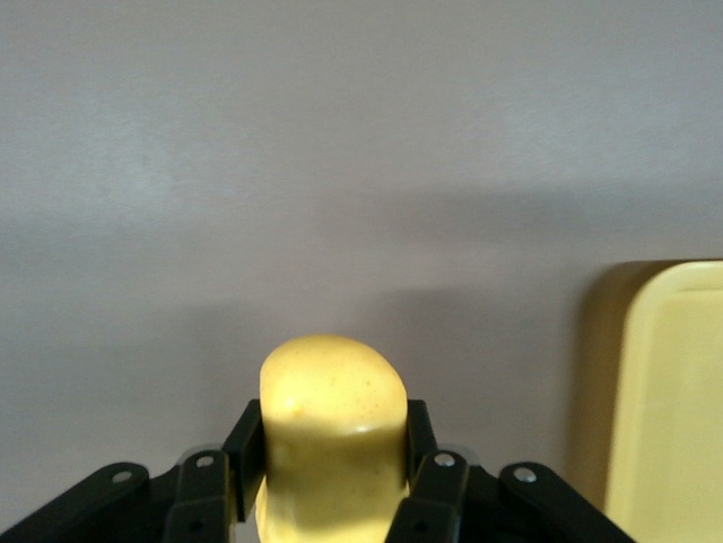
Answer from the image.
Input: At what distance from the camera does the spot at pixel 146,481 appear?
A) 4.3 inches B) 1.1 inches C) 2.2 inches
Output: A
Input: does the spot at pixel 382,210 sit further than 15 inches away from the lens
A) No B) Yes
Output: A
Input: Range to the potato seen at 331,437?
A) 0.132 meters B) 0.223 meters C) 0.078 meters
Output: A
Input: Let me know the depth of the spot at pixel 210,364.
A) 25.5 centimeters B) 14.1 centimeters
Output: A
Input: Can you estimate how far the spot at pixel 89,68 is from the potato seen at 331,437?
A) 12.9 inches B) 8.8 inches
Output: B
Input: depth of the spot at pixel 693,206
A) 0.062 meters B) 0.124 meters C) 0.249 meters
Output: C
